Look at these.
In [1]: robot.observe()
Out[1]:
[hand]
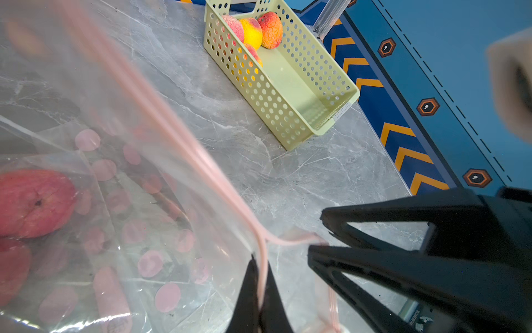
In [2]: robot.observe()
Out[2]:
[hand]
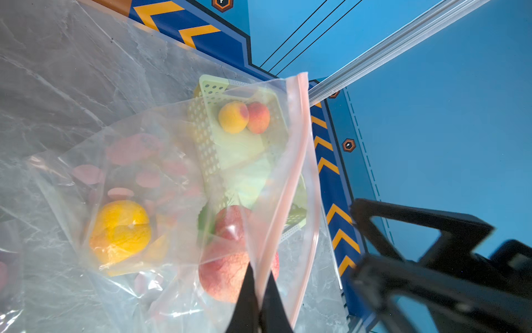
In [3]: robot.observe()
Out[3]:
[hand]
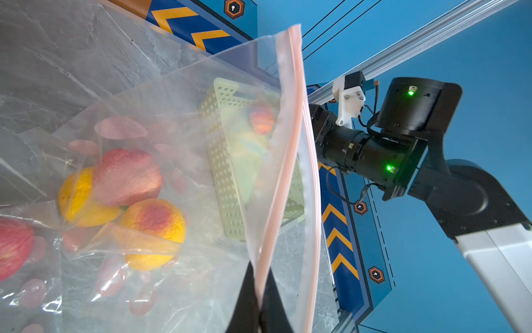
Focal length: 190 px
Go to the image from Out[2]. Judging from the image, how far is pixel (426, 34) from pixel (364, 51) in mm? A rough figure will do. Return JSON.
{"result_mm": 149}
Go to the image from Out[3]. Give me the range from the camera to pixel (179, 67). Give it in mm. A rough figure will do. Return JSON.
{"result_mm": 394}
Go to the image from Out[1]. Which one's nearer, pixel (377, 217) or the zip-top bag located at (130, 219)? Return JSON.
{"result": "pixel (377, 217)"}
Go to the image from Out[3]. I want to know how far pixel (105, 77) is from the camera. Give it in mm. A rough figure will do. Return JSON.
{"result_mm": 296}
